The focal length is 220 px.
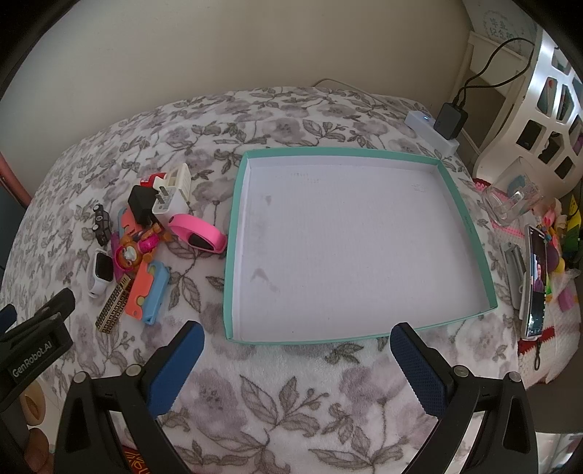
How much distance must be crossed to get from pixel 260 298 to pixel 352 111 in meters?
0.39

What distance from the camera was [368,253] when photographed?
23.4 cm

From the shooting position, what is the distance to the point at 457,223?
9.86 inches

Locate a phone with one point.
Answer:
(536, 284)

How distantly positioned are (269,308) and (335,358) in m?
0.08

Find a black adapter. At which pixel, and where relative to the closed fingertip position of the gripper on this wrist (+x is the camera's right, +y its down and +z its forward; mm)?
(450, 120), offset (272, -276, 140)

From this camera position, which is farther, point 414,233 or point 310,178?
point 310,178

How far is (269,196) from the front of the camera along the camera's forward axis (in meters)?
0.27

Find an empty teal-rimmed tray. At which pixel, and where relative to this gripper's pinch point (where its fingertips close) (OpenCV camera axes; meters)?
(235, 233), offset (-0.062, -0.060, 0.094)

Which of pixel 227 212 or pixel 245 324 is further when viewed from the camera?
pixel 227 212

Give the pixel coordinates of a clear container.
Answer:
[514, 201]

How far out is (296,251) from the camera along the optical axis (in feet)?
0.78

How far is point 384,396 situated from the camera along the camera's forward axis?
0.17m

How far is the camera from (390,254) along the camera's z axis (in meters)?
0.23

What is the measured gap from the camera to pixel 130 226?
0.770ft

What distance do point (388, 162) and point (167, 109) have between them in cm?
53.7

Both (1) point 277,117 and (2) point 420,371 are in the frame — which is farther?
(1) point 277,117

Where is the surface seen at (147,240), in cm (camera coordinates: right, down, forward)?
(-16.8, -1.8, 21.5)

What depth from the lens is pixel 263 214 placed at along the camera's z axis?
0.843 ft

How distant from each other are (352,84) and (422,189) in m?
0.37

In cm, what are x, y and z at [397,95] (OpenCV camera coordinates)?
(27.1, -42.8, 43.5)
